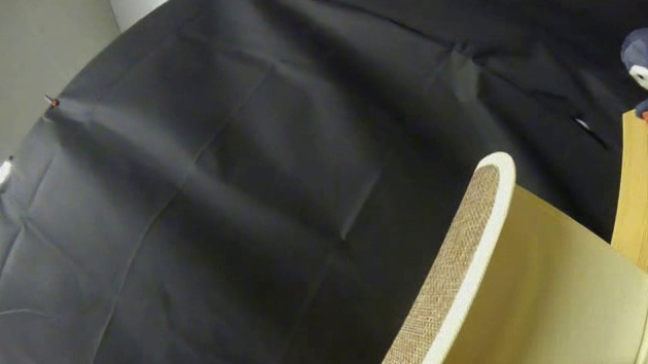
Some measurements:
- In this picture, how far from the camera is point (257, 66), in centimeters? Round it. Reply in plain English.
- 87 cm from the camera.
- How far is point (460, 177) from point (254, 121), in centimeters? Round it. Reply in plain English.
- That's roughly 52 cm.
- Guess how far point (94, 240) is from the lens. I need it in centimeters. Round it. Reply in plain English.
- 66 cm.
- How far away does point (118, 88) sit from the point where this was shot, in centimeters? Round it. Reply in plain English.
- It's about 82 cm away.
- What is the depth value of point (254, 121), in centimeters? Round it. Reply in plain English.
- 80 cm.
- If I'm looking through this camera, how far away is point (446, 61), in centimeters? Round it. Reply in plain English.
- It's roughly 78 cm from the lens.
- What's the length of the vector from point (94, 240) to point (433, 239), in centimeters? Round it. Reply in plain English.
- approx 80 cm
